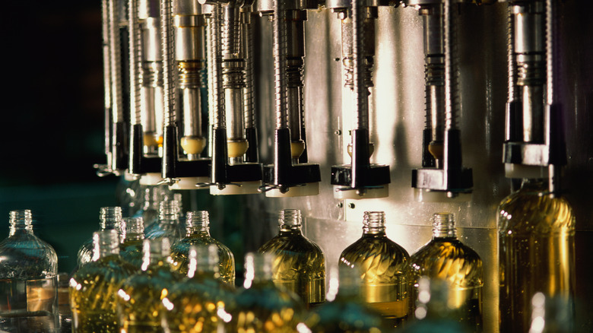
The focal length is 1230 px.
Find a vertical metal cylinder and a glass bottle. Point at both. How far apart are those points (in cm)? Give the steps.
Vertical metal cylinder: pixel (216, 69), depth: about 142.2 cm
Glass bottle: pixel (452, 269), depth: about 133.1 cm
Gap across the image: about 34.3 cm
Depth gap = 142.2 - 133.1 = 9.1 cm
Straight-line distance = sqrt(gap across the image^2 + depth gap^2) = sqrt(34.3^2 + 9.1^2) = 35.5 cm
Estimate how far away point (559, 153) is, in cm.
124.4
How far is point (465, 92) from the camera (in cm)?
138.5
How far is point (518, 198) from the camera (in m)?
1.332
